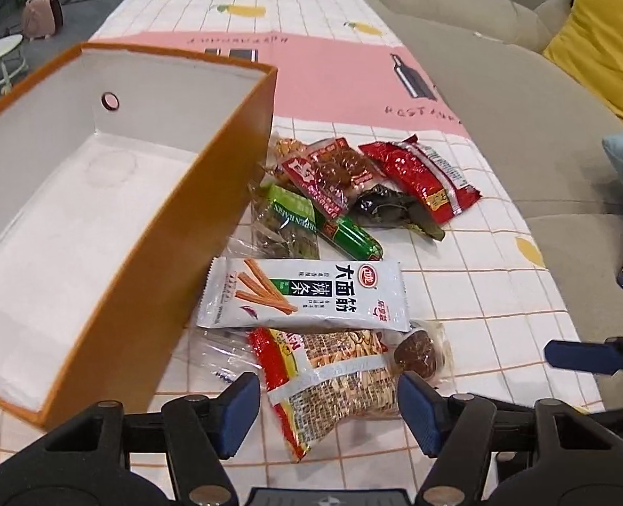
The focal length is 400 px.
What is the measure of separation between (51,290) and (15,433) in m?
0.116

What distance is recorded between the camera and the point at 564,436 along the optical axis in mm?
76

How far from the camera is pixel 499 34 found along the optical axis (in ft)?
3.129

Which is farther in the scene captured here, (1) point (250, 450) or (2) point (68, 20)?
(2) point (68, 20)

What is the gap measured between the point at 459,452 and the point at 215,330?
0.740 feet

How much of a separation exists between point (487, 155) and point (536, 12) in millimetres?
1088

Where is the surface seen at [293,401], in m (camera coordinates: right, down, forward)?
(-0.011, 0.084, 0.215)

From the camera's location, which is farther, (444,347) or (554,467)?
(444,347)

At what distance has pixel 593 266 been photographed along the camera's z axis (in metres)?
0.399

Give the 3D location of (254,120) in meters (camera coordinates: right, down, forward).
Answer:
(-0.043, -0.100, 0.285)

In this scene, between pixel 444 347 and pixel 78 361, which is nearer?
pixel 78 361

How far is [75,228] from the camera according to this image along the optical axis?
0.305 m

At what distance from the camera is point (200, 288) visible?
28.3cm

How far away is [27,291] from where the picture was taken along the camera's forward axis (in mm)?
261

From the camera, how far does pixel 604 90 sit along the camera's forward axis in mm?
764

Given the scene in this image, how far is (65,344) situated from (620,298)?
0.562 metres

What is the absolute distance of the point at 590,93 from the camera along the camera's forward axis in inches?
31.54
